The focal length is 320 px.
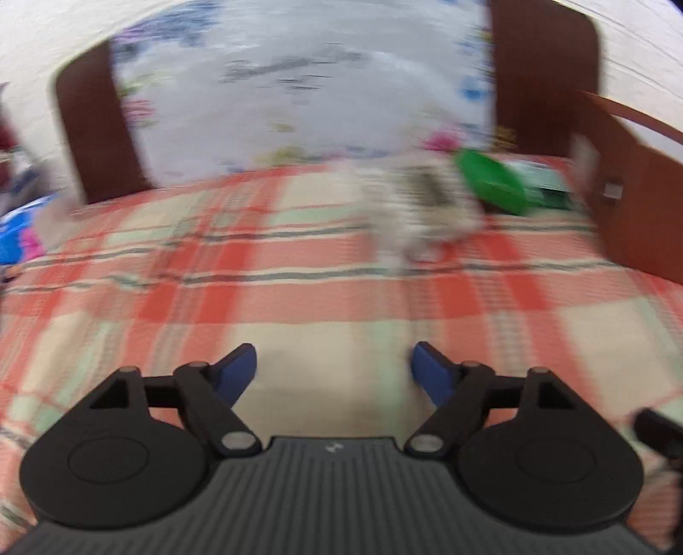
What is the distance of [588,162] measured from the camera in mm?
227

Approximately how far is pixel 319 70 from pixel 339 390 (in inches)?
12.45

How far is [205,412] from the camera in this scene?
0.226 ft

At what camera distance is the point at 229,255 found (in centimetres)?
22.9

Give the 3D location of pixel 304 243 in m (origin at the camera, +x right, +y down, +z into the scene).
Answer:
(-0.020, -0.022, 0.230)

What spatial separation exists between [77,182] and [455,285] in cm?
53.4

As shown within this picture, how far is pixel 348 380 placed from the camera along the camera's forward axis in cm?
14.5

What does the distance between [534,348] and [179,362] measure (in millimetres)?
195

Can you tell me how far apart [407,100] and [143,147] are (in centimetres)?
33.6

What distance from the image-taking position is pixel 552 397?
0.072 m

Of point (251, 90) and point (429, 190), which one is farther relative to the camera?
point (251, 90)

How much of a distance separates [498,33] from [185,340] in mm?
433

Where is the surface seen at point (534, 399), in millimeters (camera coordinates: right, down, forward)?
(55, 34, 68)

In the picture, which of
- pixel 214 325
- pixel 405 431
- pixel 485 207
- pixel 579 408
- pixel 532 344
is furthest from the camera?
pixel 485 207

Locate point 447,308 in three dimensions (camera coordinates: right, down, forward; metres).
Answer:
(0.065, 0.019, 0.171)

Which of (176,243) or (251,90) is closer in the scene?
(176,243)

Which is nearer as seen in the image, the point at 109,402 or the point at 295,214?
the point at 109,402

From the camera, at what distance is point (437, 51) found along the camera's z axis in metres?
0.277

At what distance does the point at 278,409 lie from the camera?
13.6 cm

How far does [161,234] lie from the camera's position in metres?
0.267

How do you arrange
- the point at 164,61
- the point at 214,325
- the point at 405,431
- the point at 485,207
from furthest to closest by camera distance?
the point at 164,61
the point at 485,207
the point at 214,325
the point at 405,431

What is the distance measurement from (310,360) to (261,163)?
0.942 feet

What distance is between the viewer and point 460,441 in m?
0.060
